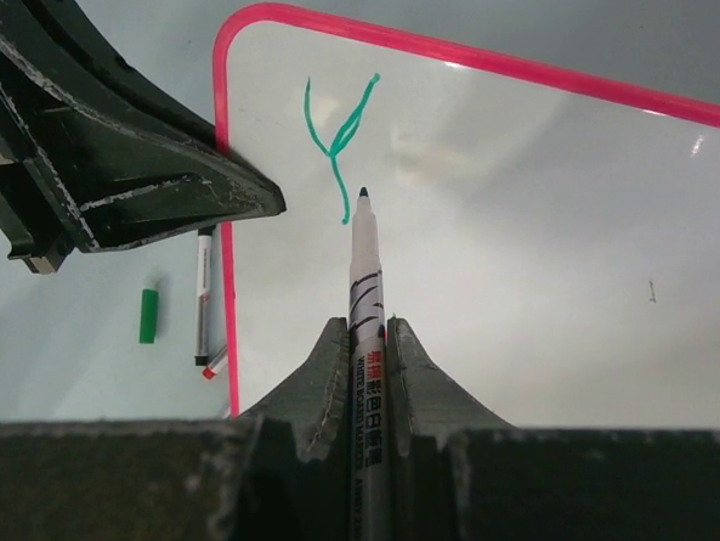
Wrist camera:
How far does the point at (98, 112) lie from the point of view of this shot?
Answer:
19.6cm from the camera.
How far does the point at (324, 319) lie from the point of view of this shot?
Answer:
26.9cm from the camera.
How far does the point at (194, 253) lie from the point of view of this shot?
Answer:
42.0cm from the camera.
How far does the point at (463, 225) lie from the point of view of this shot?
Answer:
22.1cm from the camera.
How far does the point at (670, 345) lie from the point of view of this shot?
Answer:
22.5cm from the camera.
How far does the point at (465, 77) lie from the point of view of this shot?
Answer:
19.0cm from the camera.
